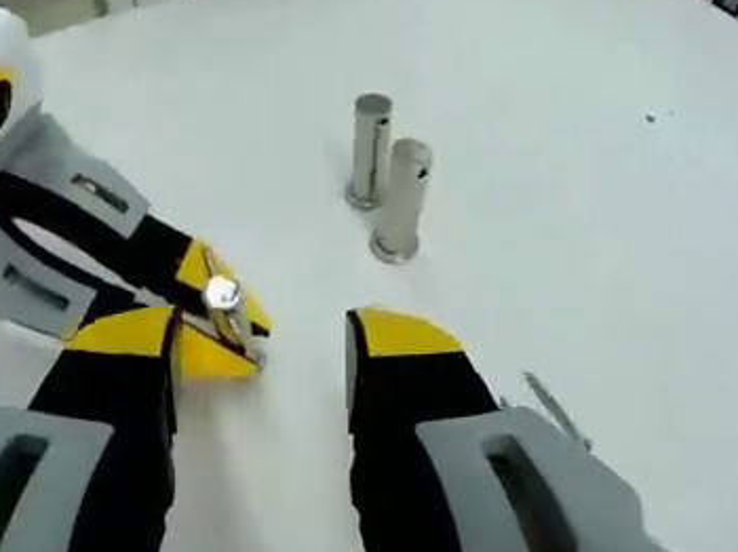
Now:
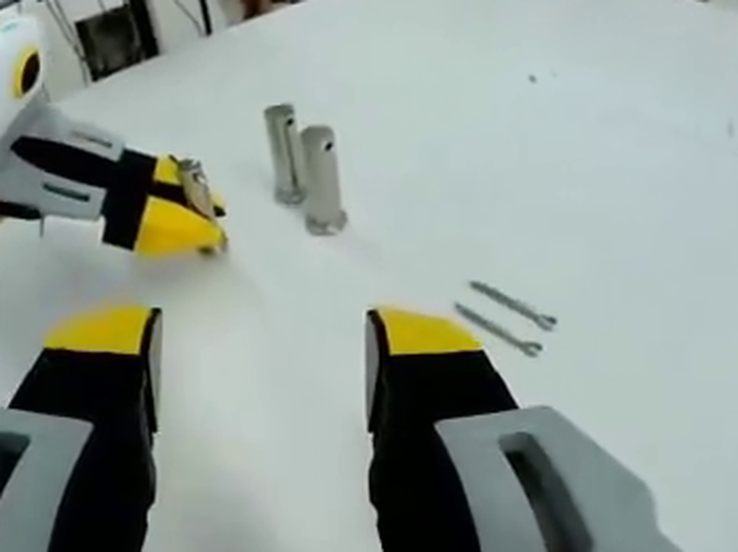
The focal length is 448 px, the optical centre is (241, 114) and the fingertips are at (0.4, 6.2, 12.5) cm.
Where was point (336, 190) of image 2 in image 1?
[415, 217]
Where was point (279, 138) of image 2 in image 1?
[367, 135]
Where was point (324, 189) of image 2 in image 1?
[403, 213]
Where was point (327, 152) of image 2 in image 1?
[419, 179]
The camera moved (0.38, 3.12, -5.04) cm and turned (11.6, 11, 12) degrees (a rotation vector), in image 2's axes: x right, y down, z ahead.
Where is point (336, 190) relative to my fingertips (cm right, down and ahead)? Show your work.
Same point in image 1: (415, 217)
Lens distortion: significant, but it mostly cancels in the depth
With the camera's turn undone = (415, 217) rotated by (-11.6, -11, -12) degrees = (356, 278)
Disparity in y = 278 - 190 = 88 px
Pixels from centre = 278 - 114 = 164 px
Depth = (focal length * move down - pixels from centre * move ahead) / disparity = (448 * 3.12 - 164 * (-5.04)) / 88 = (1397.76 - (-826.56)) / 88 = 2224.32 / 88 = 25.3 cm
Right of the camera ~ 5.5 cm
Down from the camera ~ 4.4 cm
From the fingertips = (right, down, depth) - fingertips = (5.5, 4.4, 25.3) - (0.4, 6.2, 12.5) = (5.1, -1.8, 12.8) cm
Would the fingertips close on that exact spot? no
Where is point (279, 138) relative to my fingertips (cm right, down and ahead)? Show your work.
Same point in image 1: (367, 135)
Lens distortion: small
With the camera's turn undone = (367, 135) rotated by (-11.6, -11, -12) degrees = (291, 207)
Disparity in y = 207 - 138 = 69 px
Pixels from centre = 207 - 114 = 93 px
Depth = (focal length * move down - pixels from centre * move ahead) / disparity = (448 * 3.12 - 93 * (-5.04)) / 69 = (1397.76 - (-468.72)) / 69 = 1866.48 / 69 = 27.1 cm
Right of the camera = (x - centre x) * depth / focal length = (279 - 241) * 27.1 / 448 = 2.3 cm
Down from the camera = (y - centre y) * depth / focal length = (138 - 114) * 27.1 / 448 = 1.5 cm
From the fingertips = (right, down, depth) - fingertips = (2.3, 1.5, 27.1) - (0.4, 6.2, 12.5) = (1.9, -4.7, 14.6) cm
Would the fingertips close on that exact spot? no
